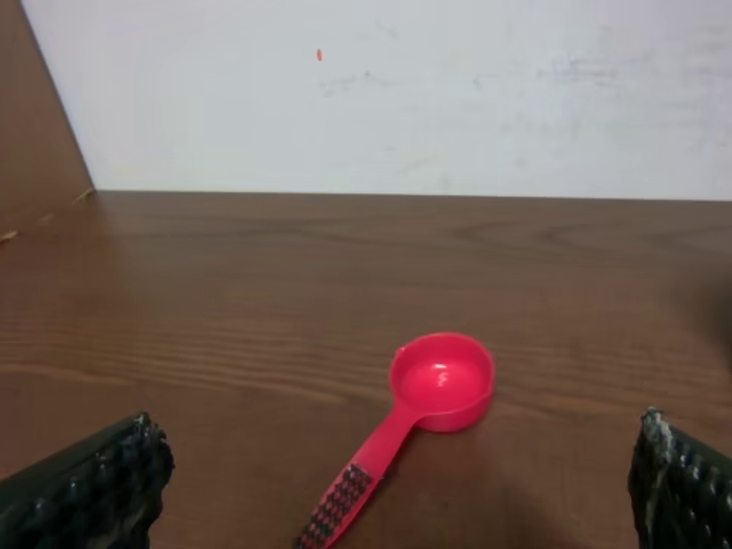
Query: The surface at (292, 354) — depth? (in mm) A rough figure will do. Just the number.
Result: 376
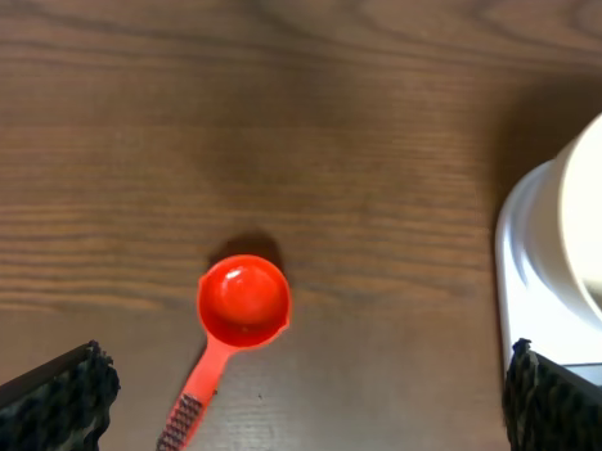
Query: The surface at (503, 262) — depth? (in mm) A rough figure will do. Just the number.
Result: 313
